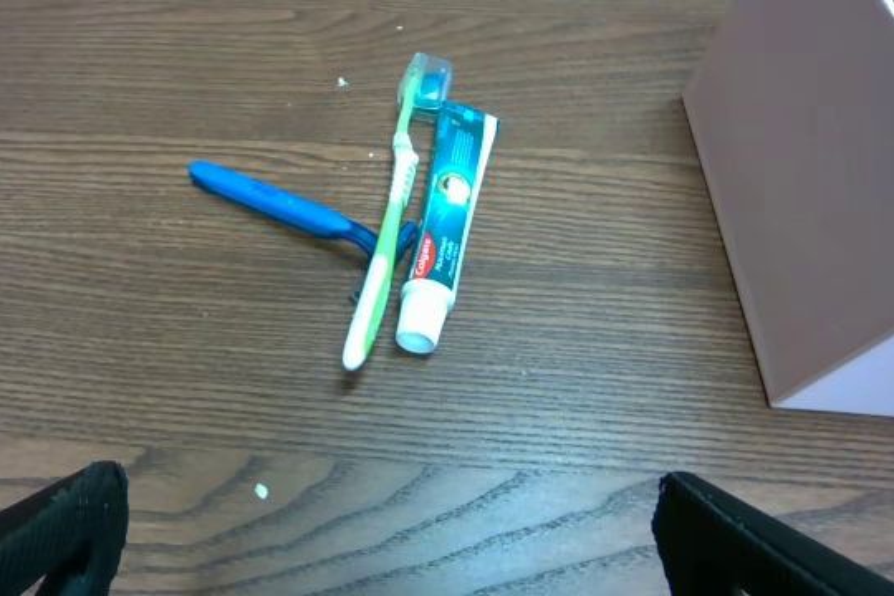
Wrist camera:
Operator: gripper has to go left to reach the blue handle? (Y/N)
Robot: Y
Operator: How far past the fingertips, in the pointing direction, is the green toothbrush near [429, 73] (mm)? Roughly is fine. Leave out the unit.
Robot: 246
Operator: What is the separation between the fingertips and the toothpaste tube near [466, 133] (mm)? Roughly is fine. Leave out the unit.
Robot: 202
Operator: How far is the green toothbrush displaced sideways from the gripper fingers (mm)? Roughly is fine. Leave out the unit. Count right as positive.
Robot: 18
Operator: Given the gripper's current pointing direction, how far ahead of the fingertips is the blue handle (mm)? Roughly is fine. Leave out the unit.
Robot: 169
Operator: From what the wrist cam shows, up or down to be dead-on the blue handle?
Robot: up
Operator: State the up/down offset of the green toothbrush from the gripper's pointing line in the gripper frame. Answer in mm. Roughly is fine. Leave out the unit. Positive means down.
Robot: -54
